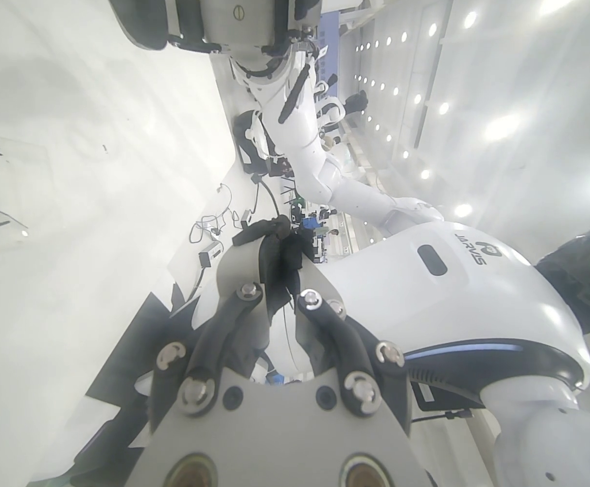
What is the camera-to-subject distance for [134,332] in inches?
24.45

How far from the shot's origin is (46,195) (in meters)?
0.227

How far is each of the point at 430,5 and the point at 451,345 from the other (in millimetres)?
6828

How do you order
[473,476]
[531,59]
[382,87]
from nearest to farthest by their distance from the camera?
[531,59], [473,476], [382,87]

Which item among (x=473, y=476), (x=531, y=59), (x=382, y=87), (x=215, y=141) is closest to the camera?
(x=215, y=141)

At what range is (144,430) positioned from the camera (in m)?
0.806

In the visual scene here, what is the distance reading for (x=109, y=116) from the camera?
305mm

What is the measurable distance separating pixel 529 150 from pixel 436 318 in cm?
479.9

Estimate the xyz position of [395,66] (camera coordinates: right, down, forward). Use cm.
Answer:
(246.9, -440.6, 552.2)

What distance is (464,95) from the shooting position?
13.854ft

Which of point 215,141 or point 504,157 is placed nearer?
point 215,141

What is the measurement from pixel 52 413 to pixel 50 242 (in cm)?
18.6

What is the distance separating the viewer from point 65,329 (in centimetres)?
23.9

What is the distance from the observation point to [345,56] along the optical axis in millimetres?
5614

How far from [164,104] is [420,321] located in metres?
0.605

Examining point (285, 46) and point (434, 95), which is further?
point (434, 95)

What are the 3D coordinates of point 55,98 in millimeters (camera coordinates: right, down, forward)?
(-282, -170, 240)

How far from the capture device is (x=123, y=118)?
32.8 cm

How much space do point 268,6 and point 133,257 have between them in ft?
1.171

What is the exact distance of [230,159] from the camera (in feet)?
2.445

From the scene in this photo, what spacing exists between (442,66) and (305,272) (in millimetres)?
6444

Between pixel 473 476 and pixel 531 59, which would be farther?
pixel 473 476

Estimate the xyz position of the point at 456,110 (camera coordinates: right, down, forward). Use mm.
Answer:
(3146, -2613, 4426)
